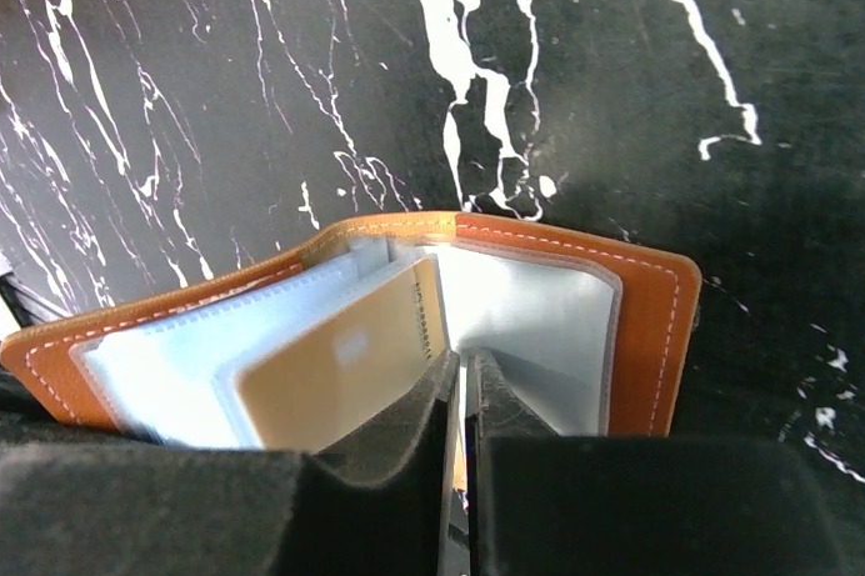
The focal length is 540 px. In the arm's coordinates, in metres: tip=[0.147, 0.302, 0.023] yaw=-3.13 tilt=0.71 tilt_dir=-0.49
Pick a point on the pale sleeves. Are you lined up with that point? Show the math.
Pale sleeves: at (528, 329)
Spot straight below the gripper: (483, 344)
Offset right in the image ≈ 0.020 m
Offset up in the image ≈ 0.019 m
Image right, in the arm's axes = (cos(yaw), sin(yaw)) = (cos(-3.13), sin(-3.13)) = (-1.000, -0.012)
Image up, in the arm's axes = (-sin(yaw), cos(yaw)) = (0.012, -1.000)
Move = offset right × image right + offset up × image up = 0.020 × (-1.000, -0.012) + 0.019 × (0.012, -1.000) = (-0.020, -0.019) m
New position = tip + move = (0.147, 0.302) + (-0.020, -0.019) = (0.127, 0.283) m
Length of the move = √((-0.020)² + (-0.019)²) = 0.028 m
Lined up (within 0.02 m)? 0.028 ≥ 0.02, so no
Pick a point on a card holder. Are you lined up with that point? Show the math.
Card holder: at (654, 329)
Spot straight below the gripper: (483, 344)
Offset right in the image ≈ 0.048 m
Offset up in the image ≈ 0.028 m
Image right, in the arm's axes = (cos(yaw), sin(yaw)) = (cos(-3.13), sin(-3.13)) = (-1.000, -0.012)
Image up, in the arm's axes = (-sin(yaw), cos(yaw)) = (0.012, -1.000)
Move = offset right × image right + offset up × image up = 0.048 × (-1.000, -0.012) + 0.028 × (0.012, -1.000) = (-0.048, -0.029) m
New position = tip + move = (0.147, 0.302) + (-0.048, -0.029) = (0.099, 0.273) m
Length of the move = √((-0.048)² + (-0.029)²) = 0.056 m
Lined up (within 0.02 m)? 0.056 ≥ 0.02, so no
